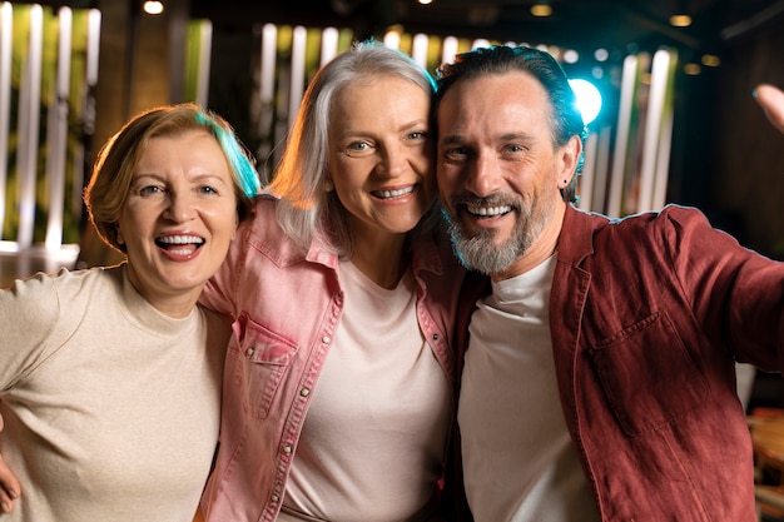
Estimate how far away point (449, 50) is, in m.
9.93
